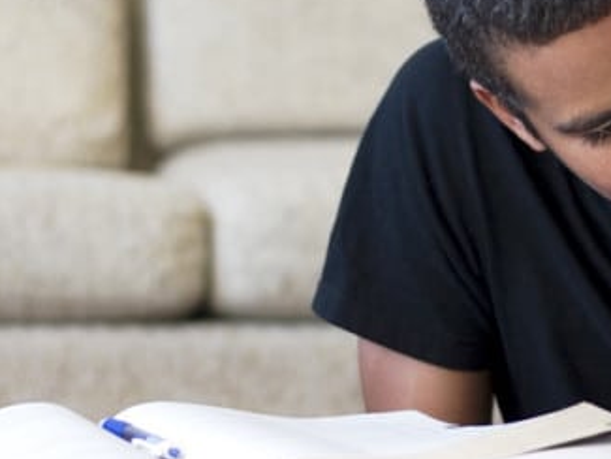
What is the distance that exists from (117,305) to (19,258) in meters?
0.12

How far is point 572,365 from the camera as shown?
1.20m

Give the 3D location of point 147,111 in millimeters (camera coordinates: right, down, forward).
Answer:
(-218, -162, 2666)

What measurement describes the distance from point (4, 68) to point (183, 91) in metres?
0.23

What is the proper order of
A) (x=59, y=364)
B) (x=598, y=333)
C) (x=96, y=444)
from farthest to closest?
(x=59, y=364), (x=598, y=333), (x=96, y=444)

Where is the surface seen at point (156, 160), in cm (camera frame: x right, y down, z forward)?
(-21, -10, 270)

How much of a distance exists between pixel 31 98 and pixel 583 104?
1.57m

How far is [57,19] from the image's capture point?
251cm

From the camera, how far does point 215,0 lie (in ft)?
8.32

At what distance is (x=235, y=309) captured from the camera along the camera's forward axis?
6.82 ft

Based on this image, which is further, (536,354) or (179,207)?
(179,207)

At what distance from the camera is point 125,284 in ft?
6.65

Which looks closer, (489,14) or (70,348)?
(489,14)

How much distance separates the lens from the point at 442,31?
3.65 ft

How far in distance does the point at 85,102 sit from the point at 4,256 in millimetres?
534

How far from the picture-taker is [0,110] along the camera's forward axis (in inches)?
96.8

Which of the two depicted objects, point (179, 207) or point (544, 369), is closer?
point (544, 369)

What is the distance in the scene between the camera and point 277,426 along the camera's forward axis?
37.8 inches

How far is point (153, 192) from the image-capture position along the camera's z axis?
2069mm

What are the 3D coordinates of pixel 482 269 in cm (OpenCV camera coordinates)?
(11, 3, 124)

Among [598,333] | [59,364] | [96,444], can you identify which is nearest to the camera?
[96,444]

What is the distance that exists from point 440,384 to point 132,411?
297 mm

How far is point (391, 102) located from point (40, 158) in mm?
1249
